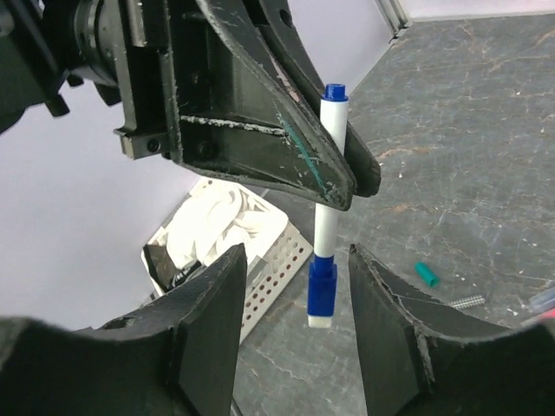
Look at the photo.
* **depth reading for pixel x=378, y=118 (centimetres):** 62.9
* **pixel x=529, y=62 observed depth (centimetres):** 49.1
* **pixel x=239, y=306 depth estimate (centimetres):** 12.9
